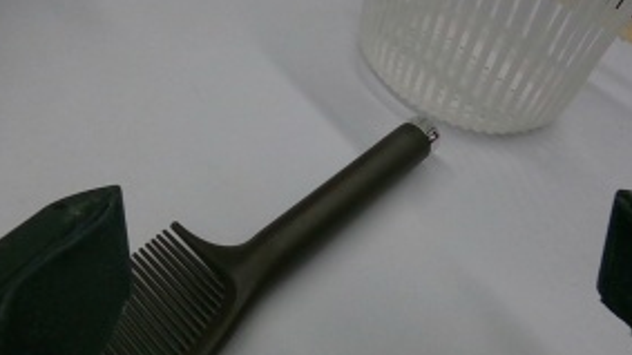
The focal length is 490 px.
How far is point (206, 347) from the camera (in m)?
0.147
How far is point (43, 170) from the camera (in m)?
0.199
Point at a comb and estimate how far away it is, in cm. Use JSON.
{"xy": [219, 286], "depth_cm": 16.1}
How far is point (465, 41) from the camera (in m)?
0.215
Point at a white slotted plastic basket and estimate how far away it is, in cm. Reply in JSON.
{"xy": [508, 21], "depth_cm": 20.0}
